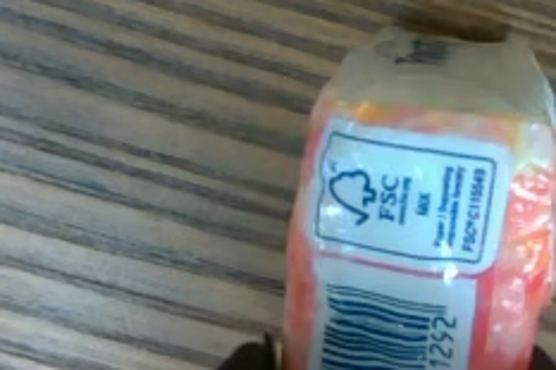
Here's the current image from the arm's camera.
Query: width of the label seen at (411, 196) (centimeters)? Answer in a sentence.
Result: The label seen at (411, 196) has a width of 1.3 cm.
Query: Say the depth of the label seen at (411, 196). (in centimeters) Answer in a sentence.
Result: In this image, the depth of the label seen at (411, 196) is roughly 7.7 cm.
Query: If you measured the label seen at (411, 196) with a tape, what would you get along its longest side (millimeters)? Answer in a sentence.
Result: The longest side of the label seen at (411, 196) is approximately 19 mm.
